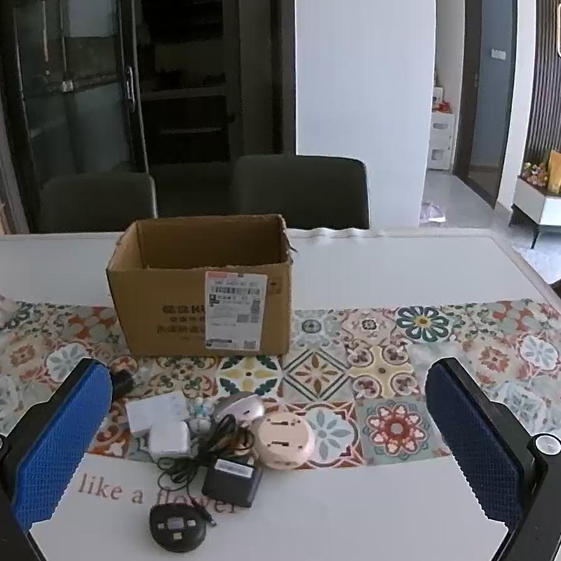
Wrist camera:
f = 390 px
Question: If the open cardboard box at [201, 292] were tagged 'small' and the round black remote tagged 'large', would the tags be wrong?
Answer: yes

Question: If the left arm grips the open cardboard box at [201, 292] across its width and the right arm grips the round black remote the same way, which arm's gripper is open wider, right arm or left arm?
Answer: left arm

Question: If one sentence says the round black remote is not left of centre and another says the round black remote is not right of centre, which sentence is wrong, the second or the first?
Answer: the first

